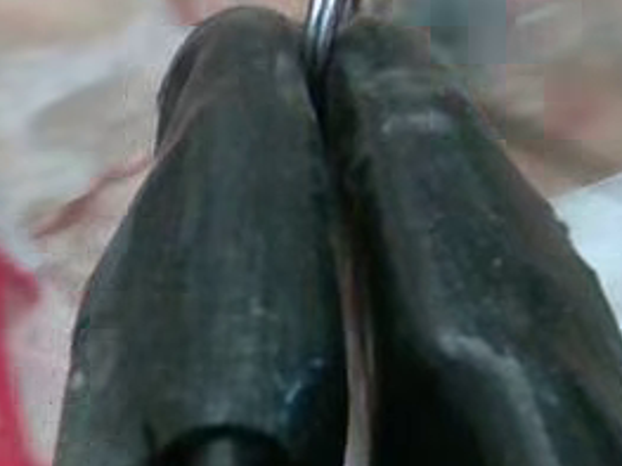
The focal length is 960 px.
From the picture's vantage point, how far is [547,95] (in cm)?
60.1

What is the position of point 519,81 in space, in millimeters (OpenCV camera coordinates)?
(128, -94, 584)

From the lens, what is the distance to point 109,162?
546 mm

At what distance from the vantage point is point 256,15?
85 millimetres

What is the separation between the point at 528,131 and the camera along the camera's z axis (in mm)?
620

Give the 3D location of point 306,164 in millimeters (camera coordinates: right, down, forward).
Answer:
(0, -5, 66)

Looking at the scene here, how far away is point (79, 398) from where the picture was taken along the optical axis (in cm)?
6.7

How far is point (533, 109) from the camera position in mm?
607

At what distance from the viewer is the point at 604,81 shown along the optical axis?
60.5 cm

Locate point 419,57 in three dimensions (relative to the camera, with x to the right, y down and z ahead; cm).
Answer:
(0.9, -1.5, 8.0)

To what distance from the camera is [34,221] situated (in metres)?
0.565

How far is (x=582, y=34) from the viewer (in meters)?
0.570
